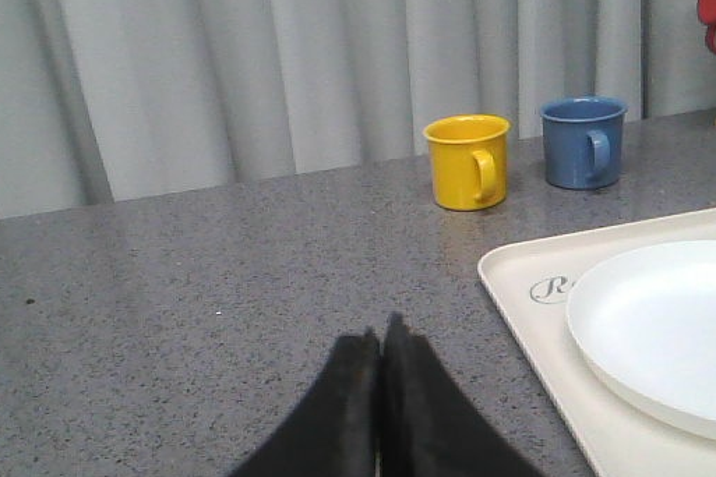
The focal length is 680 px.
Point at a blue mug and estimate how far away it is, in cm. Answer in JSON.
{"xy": [581, 126], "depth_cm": 60.6}
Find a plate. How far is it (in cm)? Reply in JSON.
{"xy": [708, 332], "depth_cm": 40.8}
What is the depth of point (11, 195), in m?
0.730
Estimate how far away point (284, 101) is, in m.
0.744
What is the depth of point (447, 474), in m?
0.072
